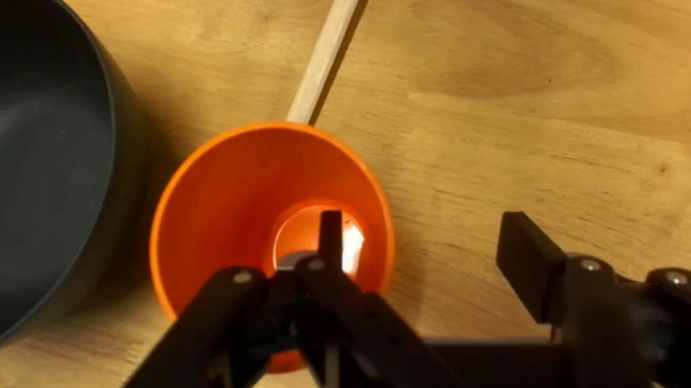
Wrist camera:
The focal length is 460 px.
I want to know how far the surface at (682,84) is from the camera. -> Along the camera's viewing axis, the surface at (682,84) is 21.3 centimetres out.
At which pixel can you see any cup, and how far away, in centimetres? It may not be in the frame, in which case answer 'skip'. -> (212,212), 17.3 centimetres
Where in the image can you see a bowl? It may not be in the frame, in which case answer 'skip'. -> (29,193)
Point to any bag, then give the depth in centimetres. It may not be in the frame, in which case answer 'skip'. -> skip
